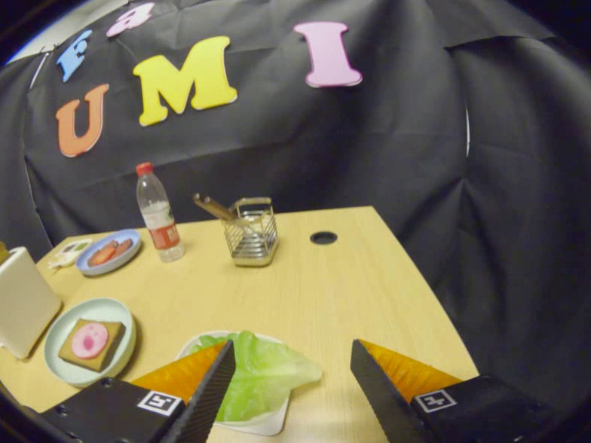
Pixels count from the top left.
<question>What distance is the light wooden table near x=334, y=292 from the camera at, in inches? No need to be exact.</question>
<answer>13 in</answer>
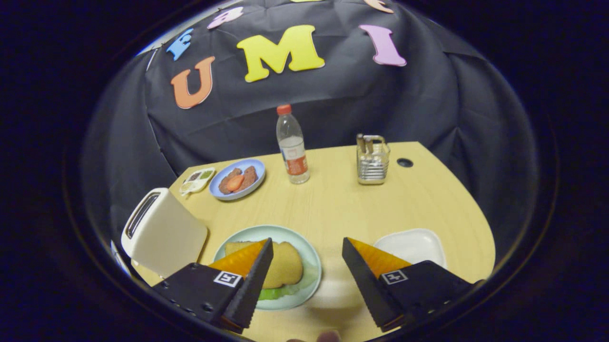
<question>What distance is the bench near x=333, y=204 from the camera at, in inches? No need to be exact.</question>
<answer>14 in</answer>
